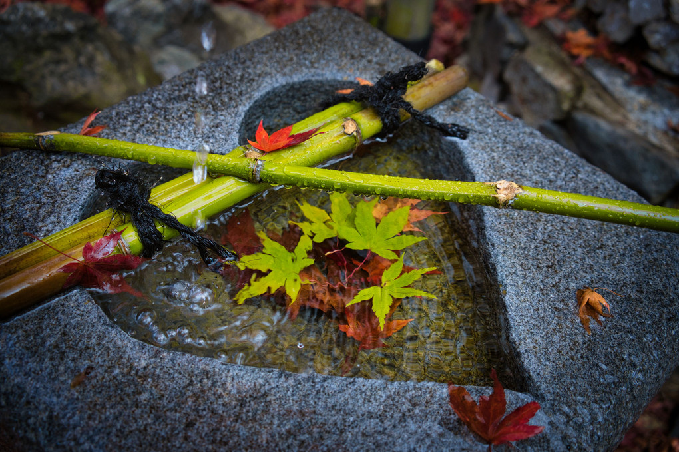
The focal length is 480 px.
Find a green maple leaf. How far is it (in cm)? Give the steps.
Location: (377, 232)
Endpoints: (335, 227), (426, 237)
Size in the image = √((426 − 335)² + (237 − 227)²) = 92 px
Real size ≈ 6.3 cm
Distance = focal length × real size ÷ size in the image = 480 × 6.3 ÷ 92 = 32.9 cm
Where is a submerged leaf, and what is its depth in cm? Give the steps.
Location: (392, 289)
Endpoints: (347, 305), (435, 267)
Size in the image = √((435 − 347)² + (305 − 267)²) = 96 px
Real size ≈ 6.3 cm
Distance = focal length × real size ÷ size in the image = 480 × 6.3 ÷ 96 = 31.5 cm
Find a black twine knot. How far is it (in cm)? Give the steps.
Location: (396, 101)
Endpoints: (336, 94), (469, 131)
Size in the image = √((469 − 336)² + (131 − 94)²) = 138 px
Real size ≈ 11.2 cm
Distance = focal length × real size ÷ size in the image = 480 × 11.2 ÷ 138 = 39.0 cm
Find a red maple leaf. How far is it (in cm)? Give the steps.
Location: (494, 415)
Endpoints: (448, 394), (539, 432)
Size in the image = √((539 − 448)² + (432 − 394)²) = 99 px
Real size ≈ 5.6 cm
Distance = focal length × real size ÷ size in the image = 480 × 5.6 ÷ 99 = 27.2 cm
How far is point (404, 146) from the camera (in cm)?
42.7
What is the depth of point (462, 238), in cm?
37.5
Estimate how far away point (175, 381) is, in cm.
27.5
